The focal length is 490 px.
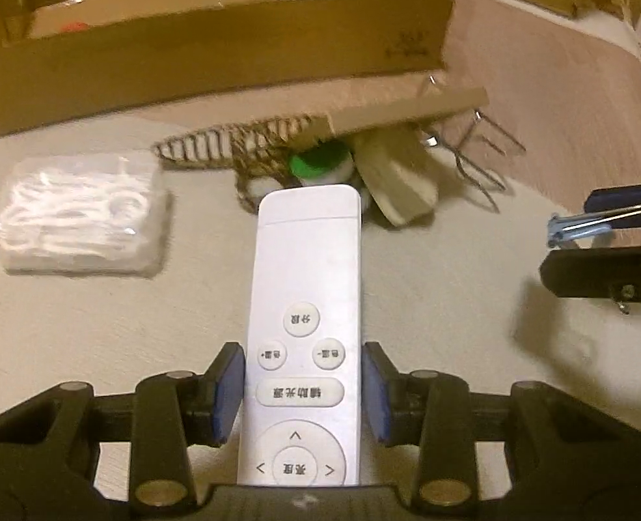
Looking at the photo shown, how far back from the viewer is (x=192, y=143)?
25.5 cm

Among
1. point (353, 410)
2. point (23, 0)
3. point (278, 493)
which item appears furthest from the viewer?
point (23, 0)

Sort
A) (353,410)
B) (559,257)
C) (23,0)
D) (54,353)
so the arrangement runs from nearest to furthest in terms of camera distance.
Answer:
(353,410)
(559,257)
(54,353)
(23,0)

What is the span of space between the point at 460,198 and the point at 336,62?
0.129 meters

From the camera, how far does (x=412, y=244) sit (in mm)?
242

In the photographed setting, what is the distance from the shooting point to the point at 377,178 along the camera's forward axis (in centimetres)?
22.8

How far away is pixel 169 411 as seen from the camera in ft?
0.280

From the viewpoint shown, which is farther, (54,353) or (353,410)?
(54,353)

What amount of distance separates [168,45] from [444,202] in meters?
0.185

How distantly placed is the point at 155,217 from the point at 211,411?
136mm

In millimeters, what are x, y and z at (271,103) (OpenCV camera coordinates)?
(-31, -100, 300)

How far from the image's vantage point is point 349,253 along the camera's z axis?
0.159 metres

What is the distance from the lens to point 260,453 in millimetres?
136

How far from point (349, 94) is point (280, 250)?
189 mm

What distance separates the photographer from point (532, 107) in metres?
0.336

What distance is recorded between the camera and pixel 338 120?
19.0 cm

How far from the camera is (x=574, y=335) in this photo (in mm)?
217

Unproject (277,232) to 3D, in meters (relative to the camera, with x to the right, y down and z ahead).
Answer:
(-0.015, -0.010, 0.167)

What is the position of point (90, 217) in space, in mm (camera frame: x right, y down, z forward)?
(-103, -18, 200)

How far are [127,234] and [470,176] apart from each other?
19.6 cm

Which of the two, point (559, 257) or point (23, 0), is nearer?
point (559, 257)

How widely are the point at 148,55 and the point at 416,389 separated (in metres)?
0.249

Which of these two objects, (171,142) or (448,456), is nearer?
(448,456)
